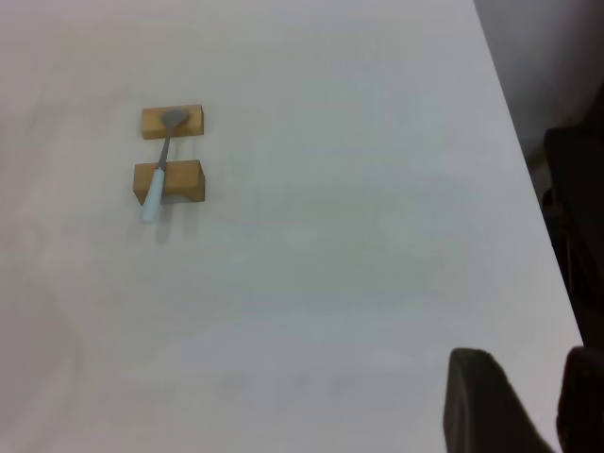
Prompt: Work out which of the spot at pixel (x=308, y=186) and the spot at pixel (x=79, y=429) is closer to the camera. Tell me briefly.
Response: Going with the spot at pixel (x=79, y=429).

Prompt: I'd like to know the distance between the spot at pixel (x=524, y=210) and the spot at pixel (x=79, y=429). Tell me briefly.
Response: It comes to 42.6 centimetres.

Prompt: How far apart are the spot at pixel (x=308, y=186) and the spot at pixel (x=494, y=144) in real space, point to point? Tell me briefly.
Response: Looks like 19.2 centimetres.

